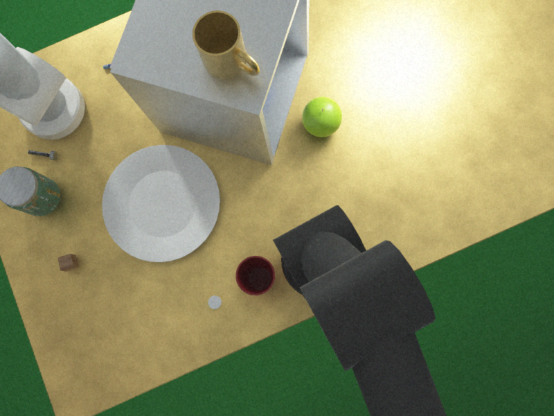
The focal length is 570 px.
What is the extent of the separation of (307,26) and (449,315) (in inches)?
45.86

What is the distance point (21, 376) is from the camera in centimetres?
188.9

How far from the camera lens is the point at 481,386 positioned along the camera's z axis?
5.924 ft

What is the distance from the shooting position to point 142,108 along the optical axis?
3.376ft

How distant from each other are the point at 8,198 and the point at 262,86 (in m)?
0.54

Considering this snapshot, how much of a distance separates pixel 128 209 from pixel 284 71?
42.1cm

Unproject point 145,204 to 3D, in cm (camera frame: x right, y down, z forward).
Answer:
(-26.3, -0.6, 114.1)

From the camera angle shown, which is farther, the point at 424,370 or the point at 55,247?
the point at 55,247

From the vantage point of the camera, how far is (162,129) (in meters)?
1.14

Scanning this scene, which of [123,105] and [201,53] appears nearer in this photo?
[201,53]

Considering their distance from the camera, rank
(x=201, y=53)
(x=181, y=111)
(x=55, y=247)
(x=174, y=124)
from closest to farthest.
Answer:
(x=201, y=53)
(x=181, y=111)
(x=174, y=124)
(x=55, y=247)

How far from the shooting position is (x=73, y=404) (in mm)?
1084

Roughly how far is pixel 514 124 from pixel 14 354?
1.69m

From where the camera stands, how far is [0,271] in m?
1.96

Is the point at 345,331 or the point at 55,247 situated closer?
the point at 345,331

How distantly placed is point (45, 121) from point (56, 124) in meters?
0.02

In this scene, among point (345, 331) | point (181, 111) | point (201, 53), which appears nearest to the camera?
point (345, 331)

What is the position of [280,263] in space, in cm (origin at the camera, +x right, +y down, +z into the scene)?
(0.6, 10.9, 111.0)

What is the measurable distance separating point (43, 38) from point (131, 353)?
1.47m

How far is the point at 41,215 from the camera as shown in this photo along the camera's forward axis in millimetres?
1144

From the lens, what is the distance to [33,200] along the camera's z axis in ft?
3.49

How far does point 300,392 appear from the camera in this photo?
6.010ft

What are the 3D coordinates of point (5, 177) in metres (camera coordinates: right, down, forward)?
(-0.504, -0.056, 1.057)
